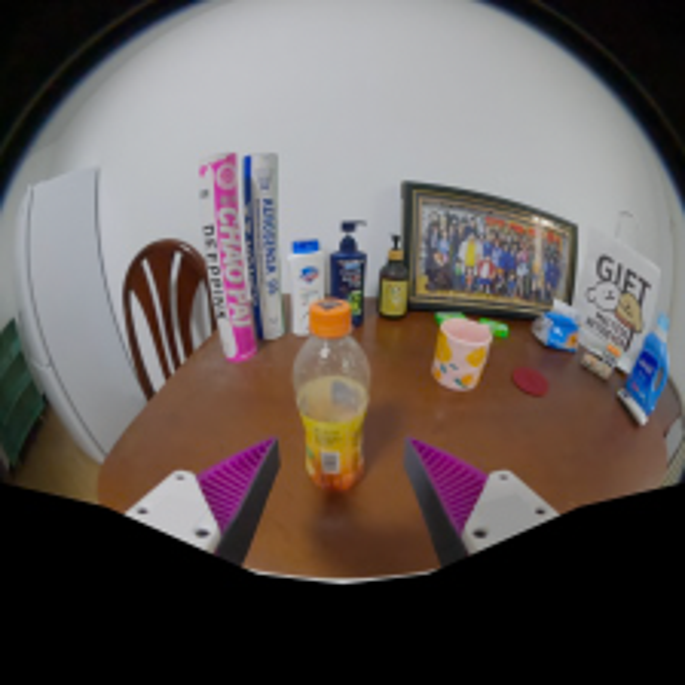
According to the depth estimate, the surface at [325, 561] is 19.4 cm from the camera.
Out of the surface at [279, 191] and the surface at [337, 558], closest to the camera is the surface at [337, 558].
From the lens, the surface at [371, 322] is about 65.3 cm away.
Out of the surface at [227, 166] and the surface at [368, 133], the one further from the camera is the surface at [368, 133].
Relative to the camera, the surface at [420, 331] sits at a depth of 61.5 cm.
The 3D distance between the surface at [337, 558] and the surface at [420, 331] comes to 51.5 cm.
